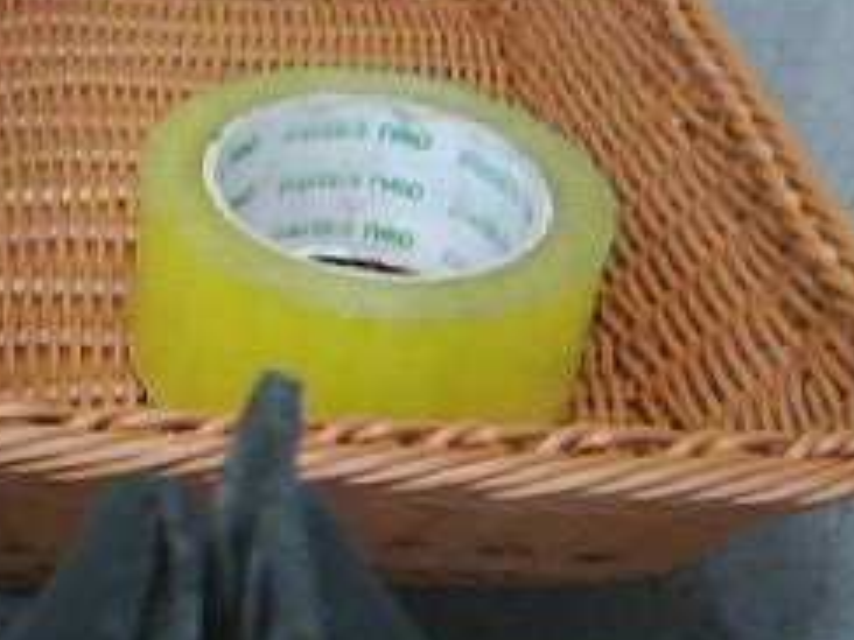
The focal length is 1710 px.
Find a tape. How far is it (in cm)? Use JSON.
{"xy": [376, 236], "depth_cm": 43.6}
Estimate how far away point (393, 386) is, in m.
0.353
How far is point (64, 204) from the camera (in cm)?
48.1
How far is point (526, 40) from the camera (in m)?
0.563
